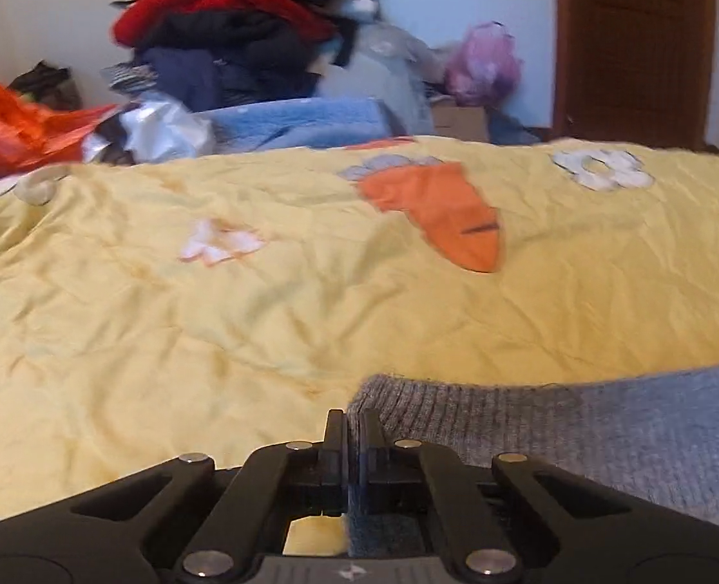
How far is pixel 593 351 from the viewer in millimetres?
239

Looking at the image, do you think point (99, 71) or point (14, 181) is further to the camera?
point (99, 71)

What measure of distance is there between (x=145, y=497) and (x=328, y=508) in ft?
0.130

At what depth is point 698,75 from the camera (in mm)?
1796

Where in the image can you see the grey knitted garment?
(680, 444)

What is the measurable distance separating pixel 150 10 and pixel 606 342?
1562mm

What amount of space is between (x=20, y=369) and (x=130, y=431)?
10.3 cm

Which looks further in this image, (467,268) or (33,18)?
(33,18)

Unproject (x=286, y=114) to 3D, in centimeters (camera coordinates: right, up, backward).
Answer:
(-9.8, 24.1, -62.1)

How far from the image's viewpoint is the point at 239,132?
2.034ft

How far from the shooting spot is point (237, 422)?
0.691ft

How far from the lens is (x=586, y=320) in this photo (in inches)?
10.21

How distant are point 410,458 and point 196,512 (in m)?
0.048

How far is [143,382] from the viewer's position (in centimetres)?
23.0

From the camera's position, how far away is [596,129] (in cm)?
201.1

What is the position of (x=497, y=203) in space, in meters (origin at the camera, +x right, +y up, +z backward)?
(0.105, 0.068, -0.357)

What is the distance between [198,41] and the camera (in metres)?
1.200

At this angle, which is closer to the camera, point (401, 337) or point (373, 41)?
point (401, 337)
